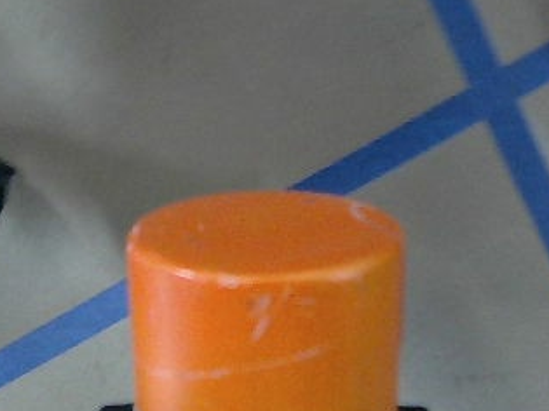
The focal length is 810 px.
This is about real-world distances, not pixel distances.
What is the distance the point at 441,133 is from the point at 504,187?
0.97 inches

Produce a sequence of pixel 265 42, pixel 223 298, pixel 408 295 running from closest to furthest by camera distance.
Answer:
1. pixel 223 298
2. pixel 265 42
3. pixel 408 295

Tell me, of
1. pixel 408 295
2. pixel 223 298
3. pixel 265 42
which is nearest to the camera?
pixel 223 298

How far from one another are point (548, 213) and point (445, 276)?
0.112 feet

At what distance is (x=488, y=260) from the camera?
240mm

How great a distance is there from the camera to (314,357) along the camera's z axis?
122 mm

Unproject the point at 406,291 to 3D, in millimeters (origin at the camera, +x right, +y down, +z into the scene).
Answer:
(38, 25, 241)

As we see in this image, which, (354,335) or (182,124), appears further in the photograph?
(182,124)

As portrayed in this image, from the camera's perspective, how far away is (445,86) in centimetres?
22.3

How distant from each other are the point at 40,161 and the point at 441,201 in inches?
4.45

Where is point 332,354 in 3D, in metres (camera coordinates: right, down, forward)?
(0.008, 0.022, 0.123)

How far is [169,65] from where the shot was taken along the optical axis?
0.700ft

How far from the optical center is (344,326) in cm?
12.3

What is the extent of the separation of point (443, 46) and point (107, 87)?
9.2 centimetres

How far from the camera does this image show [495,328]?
247 mm

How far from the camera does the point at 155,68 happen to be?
0.700 feet

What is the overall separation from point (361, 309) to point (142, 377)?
0.130 feet

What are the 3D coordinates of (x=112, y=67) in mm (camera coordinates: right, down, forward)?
(-43, -37, 212)

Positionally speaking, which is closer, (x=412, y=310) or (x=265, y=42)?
(x=265, y=42)

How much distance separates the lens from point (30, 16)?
0.205 metres

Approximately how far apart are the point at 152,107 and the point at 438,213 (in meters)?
0.086

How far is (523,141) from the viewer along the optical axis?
23.0cm
